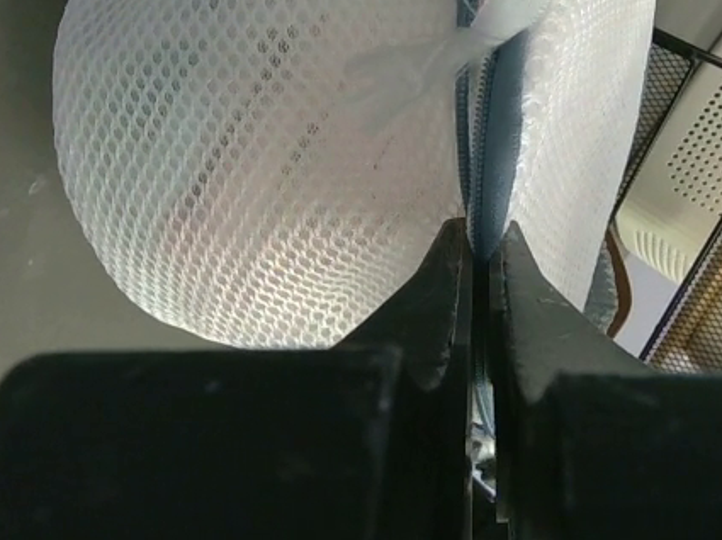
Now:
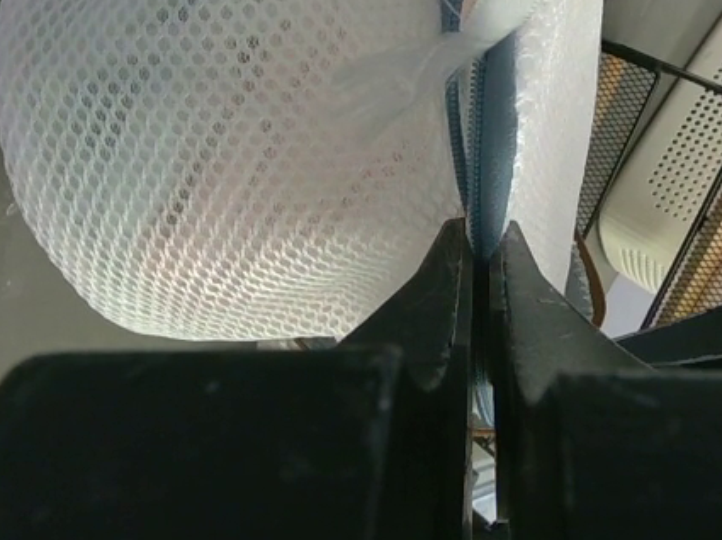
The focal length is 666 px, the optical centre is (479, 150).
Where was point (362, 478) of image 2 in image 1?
on the gripper
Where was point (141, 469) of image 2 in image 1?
on the gripper
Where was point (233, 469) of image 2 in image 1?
on the gripper
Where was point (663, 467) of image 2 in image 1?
on the gripper
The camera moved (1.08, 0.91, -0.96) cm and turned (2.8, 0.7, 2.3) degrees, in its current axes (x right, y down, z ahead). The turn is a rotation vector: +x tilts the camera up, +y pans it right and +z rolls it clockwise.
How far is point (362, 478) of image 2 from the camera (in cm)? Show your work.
In image 1: it moves with the camera, so can't triangulate
Depth by eye ≈ 3.1 cm
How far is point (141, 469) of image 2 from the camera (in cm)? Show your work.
In image 1: it moves with the camera, so can't triangulate
Depth by eye ≈ 3.0 cm
